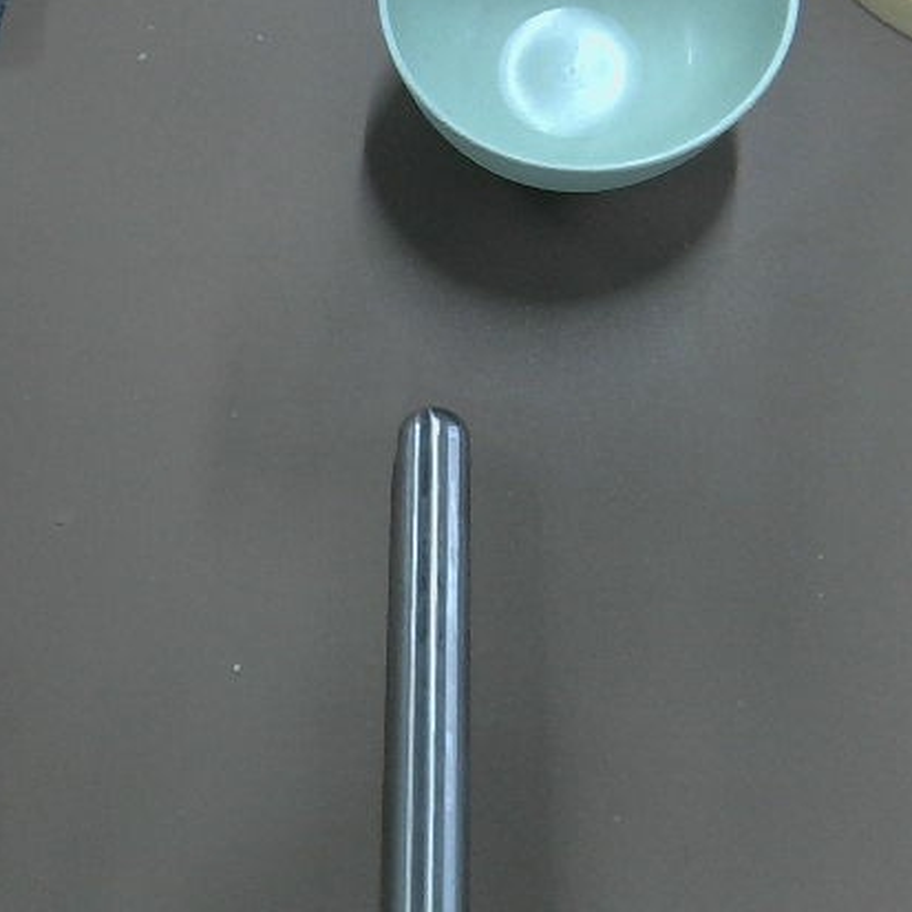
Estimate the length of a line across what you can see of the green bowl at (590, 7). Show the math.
True size ≈ 13.0 cm
Opposite edges: (383, 20), (793, 20)
Size in pixels = 793 - 383 = 410 px
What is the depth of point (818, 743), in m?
0.32
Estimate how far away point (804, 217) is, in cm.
36.3
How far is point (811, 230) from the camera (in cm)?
36.1
